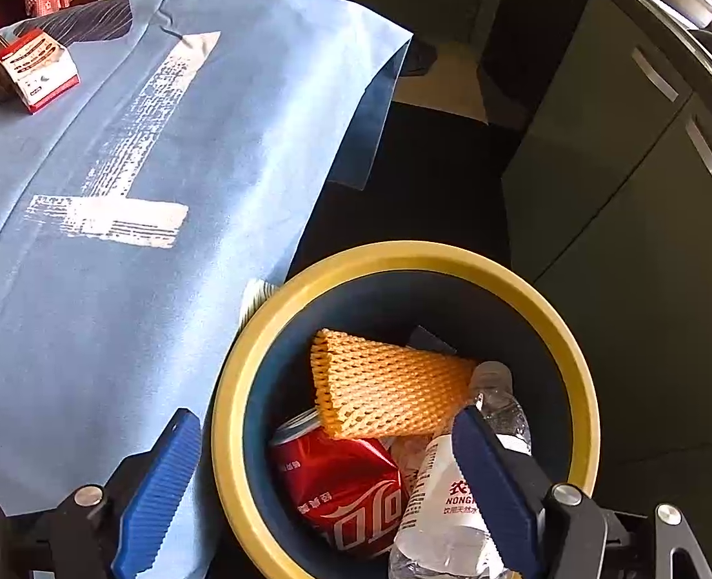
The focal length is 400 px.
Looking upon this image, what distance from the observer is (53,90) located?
0.23m

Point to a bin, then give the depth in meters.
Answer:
(229,405), 0.187 meters

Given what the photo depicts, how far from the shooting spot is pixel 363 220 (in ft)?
3.38

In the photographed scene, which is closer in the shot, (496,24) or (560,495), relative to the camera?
(560,495)

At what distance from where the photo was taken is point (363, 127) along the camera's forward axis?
48.4 cm

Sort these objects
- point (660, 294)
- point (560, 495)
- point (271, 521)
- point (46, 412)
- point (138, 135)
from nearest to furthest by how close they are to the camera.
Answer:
point (560, 495), point (46, 412), point (271, 521), point (138, 135), point (660, 294)

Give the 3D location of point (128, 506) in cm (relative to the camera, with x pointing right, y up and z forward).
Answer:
(-4.6, -4.4, 6.2)

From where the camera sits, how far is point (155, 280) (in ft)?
0.56

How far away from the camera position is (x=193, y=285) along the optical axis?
0.17 metres

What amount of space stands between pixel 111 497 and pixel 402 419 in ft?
0.65

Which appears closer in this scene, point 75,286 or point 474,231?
point 75,286

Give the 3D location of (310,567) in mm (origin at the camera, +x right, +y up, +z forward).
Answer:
(-21, -147, 173)

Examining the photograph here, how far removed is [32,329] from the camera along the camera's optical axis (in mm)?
152

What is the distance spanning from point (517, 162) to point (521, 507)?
3.549 feet

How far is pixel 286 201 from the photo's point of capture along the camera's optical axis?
0.732 feet

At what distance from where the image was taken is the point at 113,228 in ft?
0.60

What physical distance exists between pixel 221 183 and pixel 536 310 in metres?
0.21

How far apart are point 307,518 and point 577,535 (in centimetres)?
22.5
